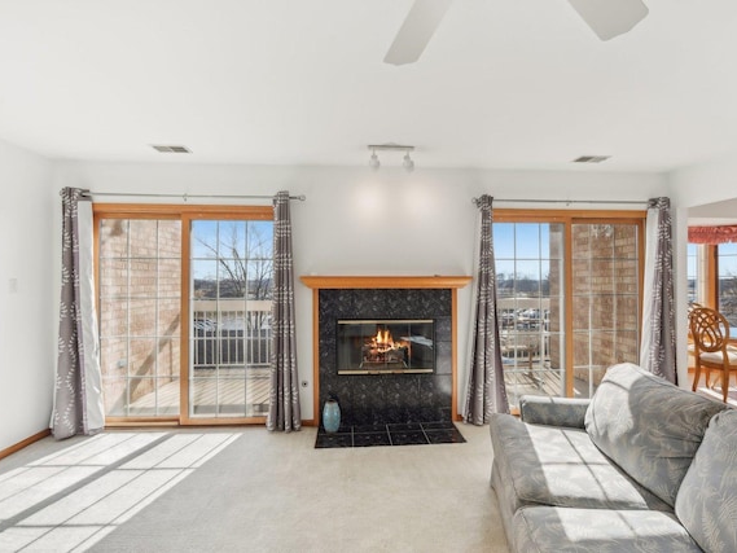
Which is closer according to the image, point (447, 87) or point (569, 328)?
point (447, 87)

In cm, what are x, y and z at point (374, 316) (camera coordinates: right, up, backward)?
(7, -39, -409)

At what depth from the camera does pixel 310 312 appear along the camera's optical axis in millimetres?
4114

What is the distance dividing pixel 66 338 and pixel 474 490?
11.9ft

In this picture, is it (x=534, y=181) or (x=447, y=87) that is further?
(x=534, y=181)

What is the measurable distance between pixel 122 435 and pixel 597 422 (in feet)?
12.7

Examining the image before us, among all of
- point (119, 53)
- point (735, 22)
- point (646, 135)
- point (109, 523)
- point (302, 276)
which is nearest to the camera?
point (735, 22)

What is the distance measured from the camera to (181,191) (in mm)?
4053

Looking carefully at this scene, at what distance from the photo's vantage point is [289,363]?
3.92m

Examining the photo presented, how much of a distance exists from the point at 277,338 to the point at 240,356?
1.73ft

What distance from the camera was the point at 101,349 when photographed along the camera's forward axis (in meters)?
4.12

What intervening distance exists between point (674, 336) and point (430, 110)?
3388 millimetres

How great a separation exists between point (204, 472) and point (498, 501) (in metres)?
2.07

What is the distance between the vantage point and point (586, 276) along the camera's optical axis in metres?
4.37

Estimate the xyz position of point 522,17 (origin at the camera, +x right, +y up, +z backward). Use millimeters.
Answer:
(648, 1087, -1756)

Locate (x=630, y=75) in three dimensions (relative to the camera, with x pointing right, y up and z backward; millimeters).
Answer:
(1410, 1080, -2237)

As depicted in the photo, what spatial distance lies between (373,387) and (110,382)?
2.54m

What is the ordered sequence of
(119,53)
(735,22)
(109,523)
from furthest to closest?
(109,523) → (119,53) → (735,22)

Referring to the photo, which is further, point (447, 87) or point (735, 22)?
point (447, 87)

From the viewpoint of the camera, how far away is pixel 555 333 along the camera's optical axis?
432 centimetres

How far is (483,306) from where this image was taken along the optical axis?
4.01 m

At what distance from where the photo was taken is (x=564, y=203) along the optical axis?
13.9 feet

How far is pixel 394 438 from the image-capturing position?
369 centimetres
